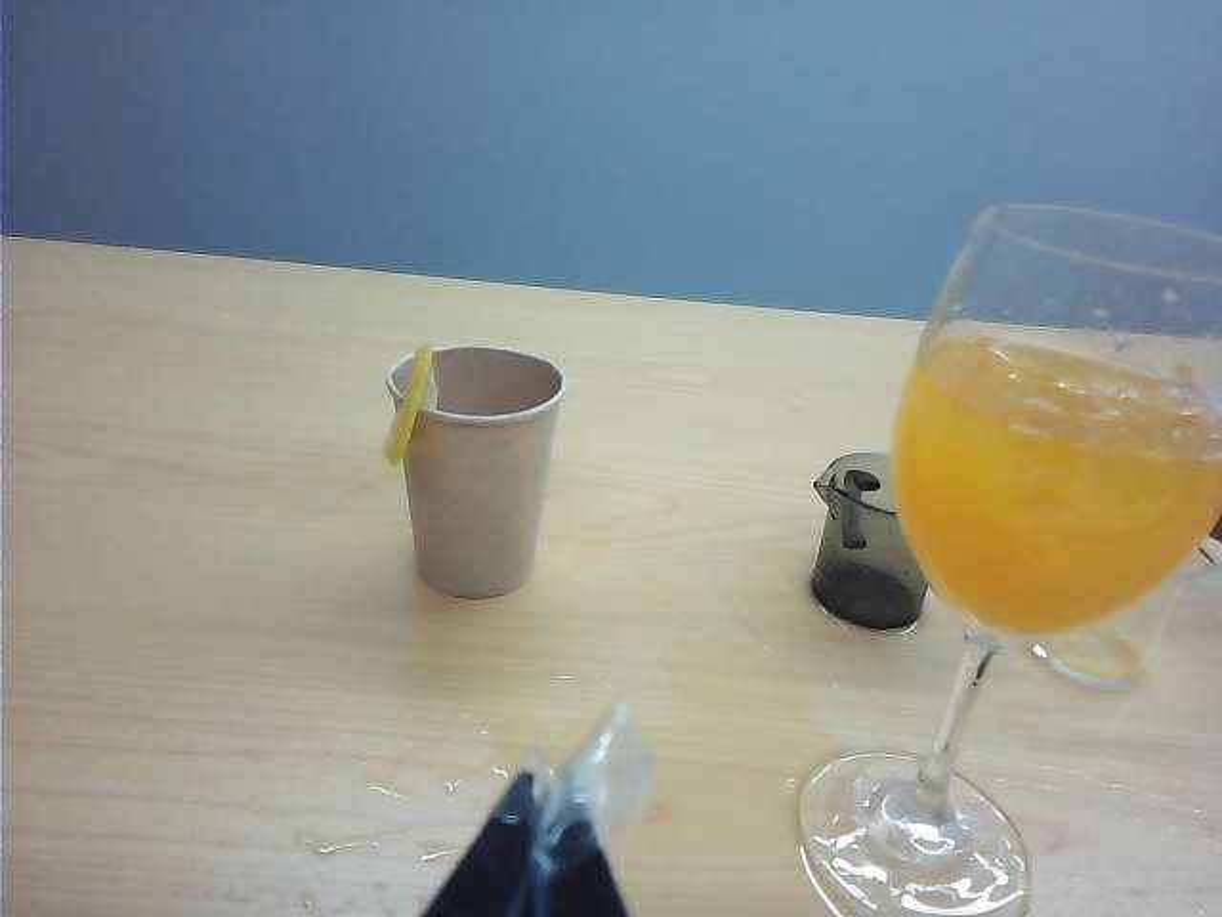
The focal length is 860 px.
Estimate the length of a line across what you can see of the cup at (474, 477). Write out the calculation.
Actual span ≈ 11.2 cm
Edge pixels: (453, 594), (498, 348)
Apparent span = √((498 - 453)² + (594 - 348)²) = 250 px
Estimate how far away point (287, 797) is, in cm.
28.2
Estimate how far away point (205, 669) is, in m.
0.329
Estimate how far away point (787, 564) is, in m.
0.429
